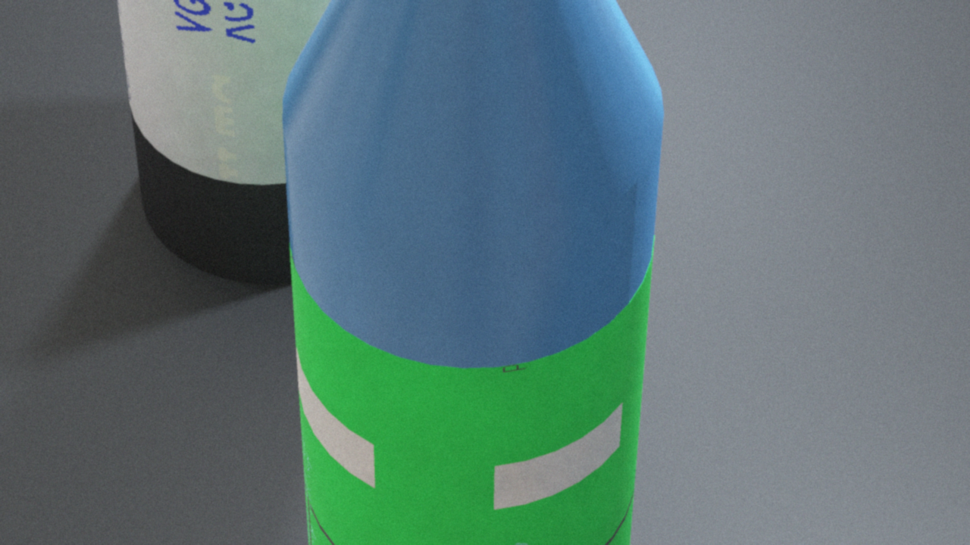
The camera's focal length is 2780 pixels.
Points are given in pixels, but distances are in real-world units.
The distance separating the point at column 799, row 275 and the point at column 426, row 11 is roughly 288 millimetres.
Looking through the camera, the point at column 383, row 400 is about 569 millimetres away.
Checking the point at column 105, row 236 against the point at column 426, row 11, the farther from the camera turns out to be the point at column 105, row 236.
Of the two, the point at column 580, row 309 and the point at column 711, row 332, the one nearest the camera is the point at column 580, row 309.
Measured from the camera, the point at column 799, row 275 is 776 millimetres away.
